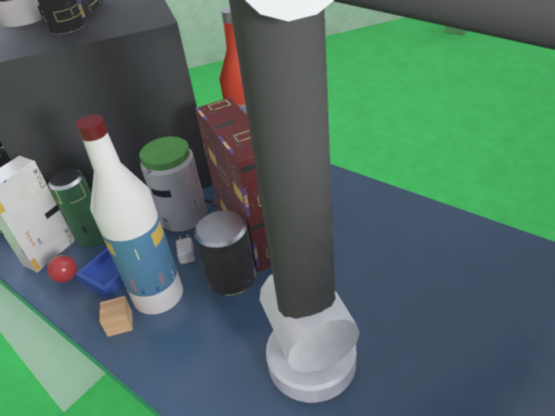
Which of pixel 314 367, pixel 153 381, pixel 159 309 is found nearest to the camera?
pixel 314 367

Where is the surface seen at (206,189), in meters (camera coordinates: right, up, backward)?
(-0.134, 0.035, -0.932)

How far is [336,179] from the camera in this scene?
0.915 meters

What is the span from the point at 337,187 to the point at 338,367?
388 millimetres

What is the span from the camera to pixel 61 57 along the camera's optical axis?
2.342ft

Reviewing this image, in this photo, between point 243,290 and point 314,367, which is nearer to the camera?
point 314,367

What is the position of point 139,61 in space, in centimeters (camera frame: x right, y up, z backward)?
(-21.3, 22.6, -75.4)

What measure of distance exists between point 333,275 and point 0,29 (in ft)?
2.262

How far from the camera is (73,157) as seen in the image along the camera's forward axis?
81.2 cm

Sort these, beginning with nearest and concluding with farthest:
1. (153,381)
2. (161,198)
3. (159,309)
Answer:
(153,381)
(159,309)
(161,198)

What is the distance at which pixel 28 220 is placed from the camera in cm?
76.5

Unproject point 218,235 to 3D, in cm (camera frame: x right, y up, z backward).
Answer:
(-8.1, -3.7, -66.8)

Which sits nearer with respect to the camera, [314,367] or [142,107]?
[314,367]

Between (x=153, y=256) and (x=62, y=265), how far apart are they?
7.85 inches

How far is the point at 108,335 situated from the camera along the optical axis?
0.692 metres

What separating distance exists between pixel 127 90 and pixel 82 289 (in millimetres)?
321

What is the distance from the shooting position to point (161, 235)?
66.0 cm

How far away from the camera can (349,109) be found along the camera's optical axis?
286.4 centimetres

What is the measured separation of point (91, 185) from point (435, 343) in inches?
24.06

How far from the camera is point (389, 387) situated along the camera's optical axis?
0.594m

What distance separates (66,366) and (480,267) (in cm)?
131.6

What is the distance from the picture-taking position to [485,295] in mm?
683

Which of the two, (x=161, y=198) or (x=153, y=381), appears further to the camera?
(x=161, y=198)
